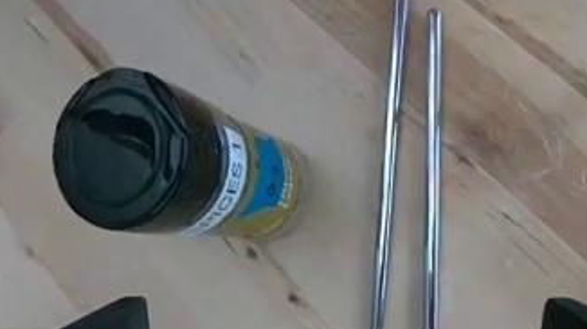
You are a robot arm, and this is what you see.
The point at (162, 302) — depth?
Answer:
267 millimeters
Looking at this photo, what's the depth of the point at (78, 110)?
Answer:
165 millimeters
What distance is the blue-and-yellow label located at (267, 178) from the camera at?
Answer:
203 millimeters
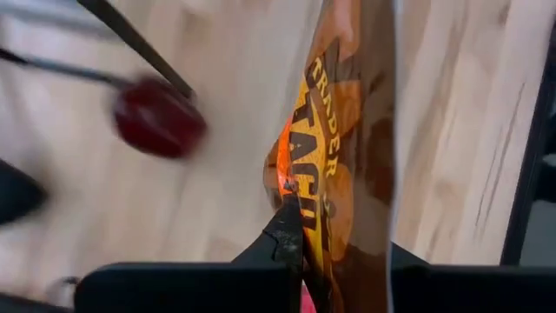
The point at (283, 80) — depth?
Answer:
303 millimeters
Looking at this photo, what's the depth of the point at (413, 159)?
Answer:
305 millimeters
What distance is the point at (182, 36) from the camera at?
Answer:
300 millimeters
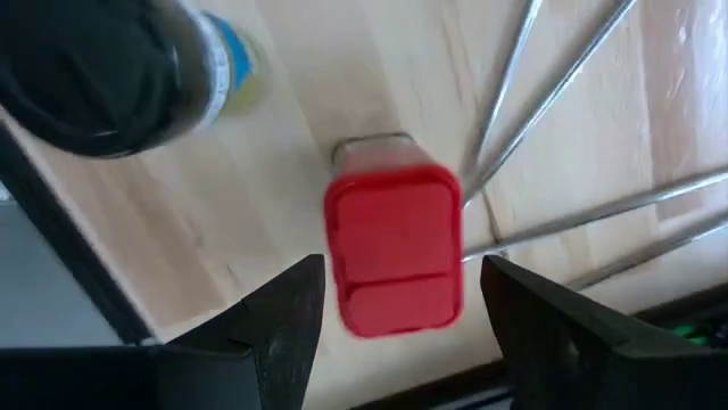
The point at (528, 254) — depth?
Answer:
230 millimeters
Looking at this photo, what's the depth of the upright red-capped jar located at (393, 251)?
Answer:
127 millimeters
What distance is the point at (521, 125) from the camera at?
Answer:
201 millimeters
